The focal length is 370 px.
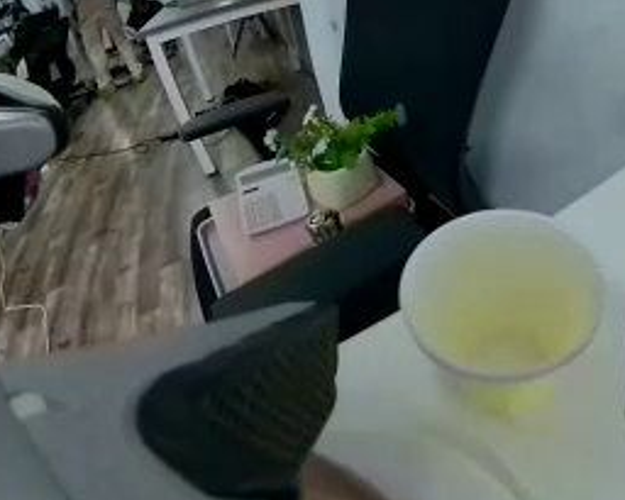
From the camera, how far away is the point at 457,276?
0.148 meters

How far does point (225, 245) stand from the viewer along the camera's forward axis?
0.704m

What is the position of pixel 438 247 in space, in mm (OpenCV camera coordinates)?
(49, 1, 144)

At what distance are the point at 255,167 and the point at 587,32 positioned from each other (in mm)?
638

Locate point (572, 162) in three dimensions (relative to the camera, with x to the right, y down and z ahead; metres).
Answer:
(0.378, -0.114, 0.445)

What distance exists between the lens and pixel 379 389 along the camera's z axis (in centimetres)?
19.4

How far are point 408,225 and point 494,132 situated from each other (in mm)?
350

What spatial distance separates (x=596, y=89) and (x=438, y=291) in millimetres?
408

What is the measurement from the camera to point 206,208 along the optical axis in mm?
892

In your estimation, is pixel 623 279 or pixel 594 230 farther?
pixel 594 230

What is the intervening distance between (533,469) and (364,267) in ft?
0.893

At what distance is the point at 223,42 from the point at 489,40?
15.304 feet

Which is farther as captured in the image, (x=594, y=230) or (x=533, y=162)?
(x=533, y=162)

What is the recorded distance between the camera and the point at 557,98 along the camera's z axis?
40.7 centimetres

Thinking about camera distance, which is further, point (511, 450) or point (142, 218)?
point (142, 218)

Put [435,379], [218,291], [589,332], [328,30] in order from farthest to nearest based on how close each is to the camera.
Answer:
[328,30] > [218,291] > [435,379] > [589,332]

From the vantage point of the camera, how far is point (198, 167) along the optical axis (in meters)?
2.146

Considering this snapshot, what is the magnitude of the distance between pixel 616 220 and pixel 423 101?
0.393 meters

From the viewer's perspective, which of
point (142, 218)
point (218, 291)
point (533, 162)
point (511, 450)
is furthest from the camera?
point (142, 218)

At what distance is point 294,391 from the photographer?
0.294 ft

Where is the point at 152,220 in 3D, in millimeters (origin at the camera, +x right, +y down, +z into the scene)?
(-769, -110, 1904)

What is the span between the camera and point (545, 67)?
40.0cm

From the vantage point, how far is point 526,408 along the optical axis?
15.7 centimetres
